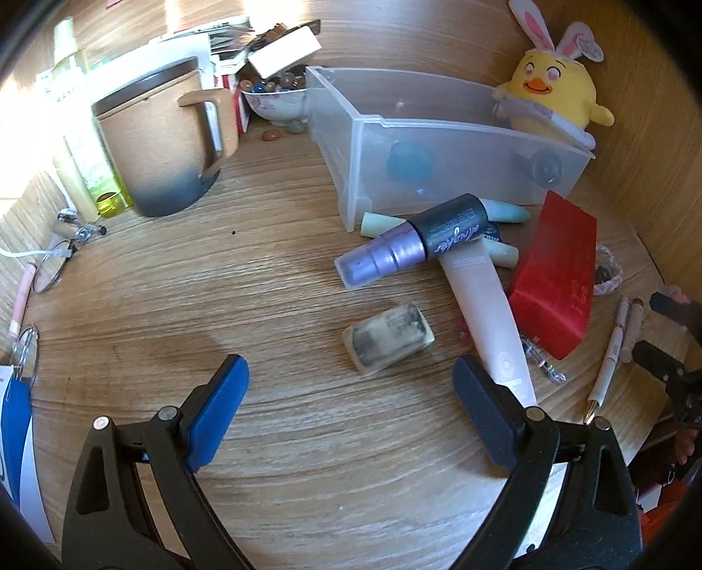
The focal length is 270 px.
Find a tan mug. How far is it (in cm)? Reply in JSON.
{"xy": [162, 145], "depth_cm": 13.0}
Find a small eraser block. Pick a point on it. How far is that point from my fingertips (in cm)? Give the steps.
Where the fingertips would meet: at (350, 354), depth ~ 13.1 cm
Small eraser block: at (388, 338), depth ~ 12.3 cm
Ahead = object depth - fingertip depth = 12.3 - 13.1 = -0.8 cm
Right of the fingertips ~ 1.8 cm
Down from the fingertips ~ -1.0 cm
Distance = sqrt(ahead**2 + right**2 + down**2) = sqrt((-0.8)**2 + 1.8**2 + (-1.0)**2) = 2.2 cm
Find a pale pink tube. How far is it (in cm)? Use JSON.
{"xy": [487, 307], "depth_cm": 12.5}
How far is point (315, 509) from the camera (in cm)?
8.5
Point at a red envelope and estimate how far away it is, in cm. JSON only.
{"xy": [555, 281], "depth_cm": 12.5}
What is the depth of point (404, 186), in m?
0.16
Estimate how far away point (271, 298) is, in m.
0.14
